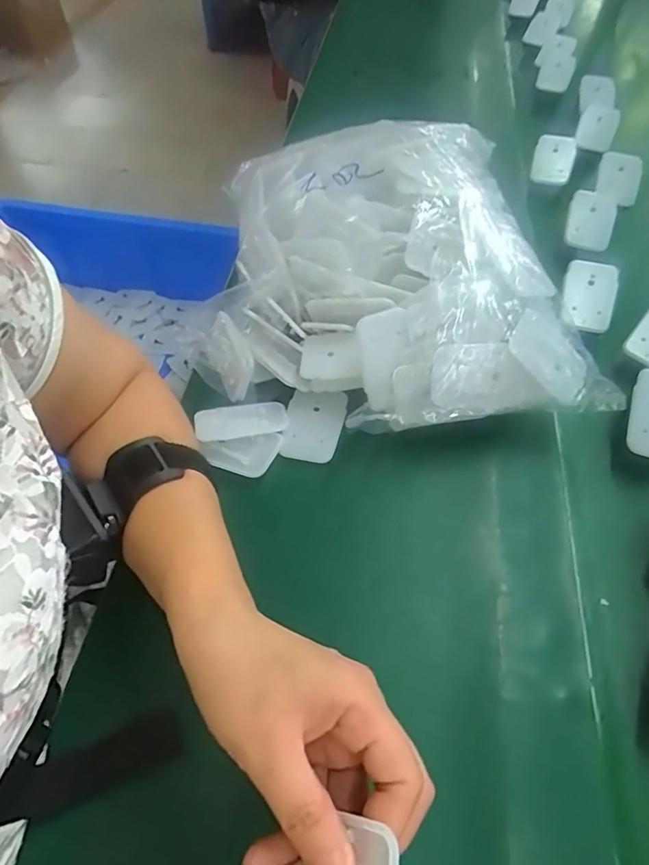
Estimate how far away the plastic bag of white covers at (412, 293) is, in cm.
42.7
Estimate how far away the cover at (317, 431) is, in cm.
40.7
